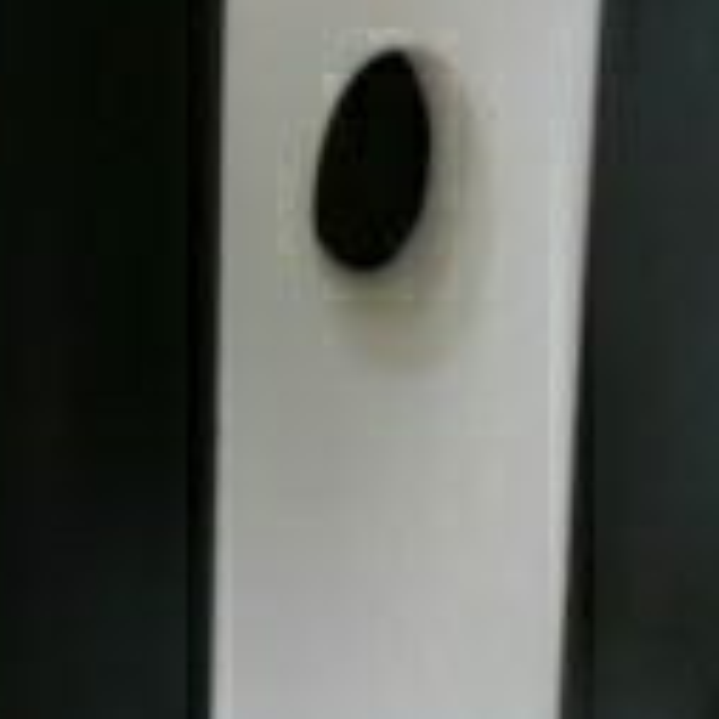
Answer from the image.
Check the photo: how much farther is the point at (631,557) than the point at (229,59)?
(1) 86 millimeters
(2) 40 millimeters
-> 2
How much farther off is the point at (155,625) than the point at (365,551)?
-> 30 millimeters
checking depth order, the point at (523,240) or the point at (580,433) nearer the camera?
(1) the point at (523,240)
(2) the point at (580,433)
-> 1
